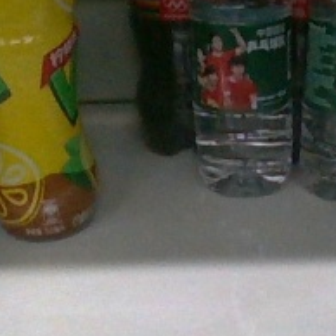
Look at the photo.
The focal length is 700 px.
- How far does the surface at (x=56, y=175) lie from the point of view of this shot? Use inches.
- It's about 16.1 inches away.
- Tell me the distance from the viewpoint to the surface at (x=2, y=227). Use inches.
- 17.5 inches or so.
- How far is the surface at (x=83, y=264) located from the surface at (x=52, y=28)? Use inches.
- They're about 5.0 inches apart.
